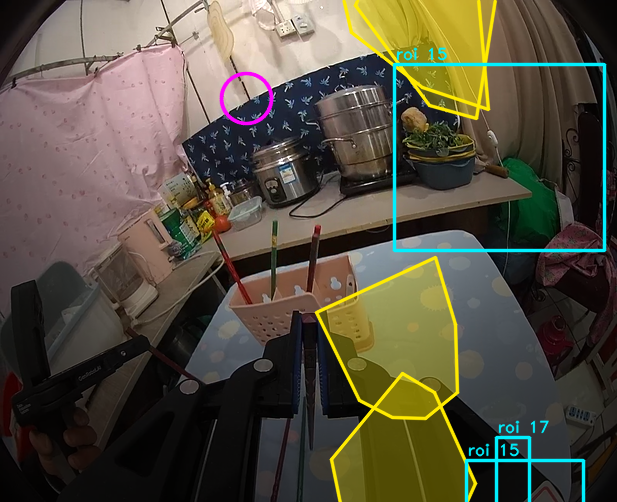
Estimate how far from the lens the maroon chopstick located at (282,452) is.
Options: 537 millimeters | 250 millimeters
250 millimeters
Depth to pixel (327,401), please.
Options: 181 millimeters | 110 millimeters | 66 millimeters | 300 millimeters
66 millimeters
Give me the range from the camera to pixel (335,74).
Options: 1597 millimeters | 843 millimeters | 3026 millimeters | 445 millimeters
843 millimeters
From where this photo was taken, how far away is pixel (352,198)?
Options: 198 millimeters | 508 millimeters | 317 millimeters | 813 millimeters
813 millimeters
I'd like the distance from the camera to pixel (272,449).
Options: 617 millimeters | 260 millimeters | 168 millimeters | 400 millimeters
260 millimeters
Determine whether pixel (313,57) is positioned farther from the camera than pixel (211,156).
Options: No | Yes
No
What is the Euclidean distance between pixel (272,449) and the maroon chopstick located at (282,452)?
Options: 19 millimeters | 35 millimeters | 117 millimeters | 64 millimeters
19 millimeters
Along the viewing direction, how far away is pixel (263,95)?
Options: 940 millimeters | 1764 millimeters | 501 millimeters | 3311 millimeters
940 millimeters
